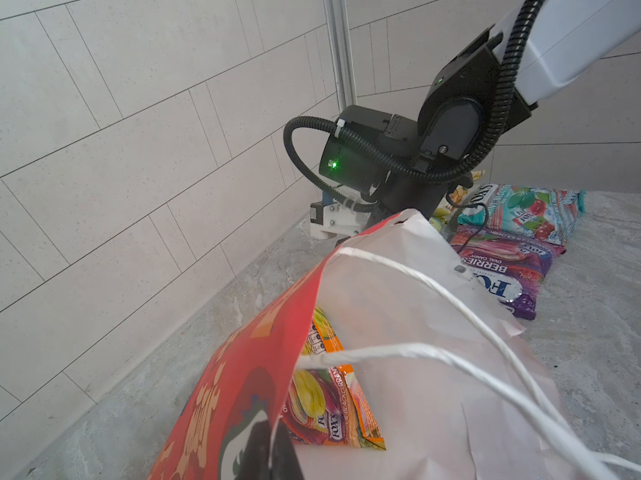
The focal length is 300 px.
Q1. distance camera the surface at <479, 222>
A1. 22.1 in.

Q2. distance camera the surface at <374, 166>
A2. 13.1 in.

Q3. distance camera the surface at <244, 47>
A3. 22.3 in.

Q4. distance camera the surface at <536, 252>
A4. 19.0 in.

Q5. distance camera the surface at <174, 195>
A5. 19.7 in.

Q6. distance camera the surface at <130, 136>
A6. 16.9 in.

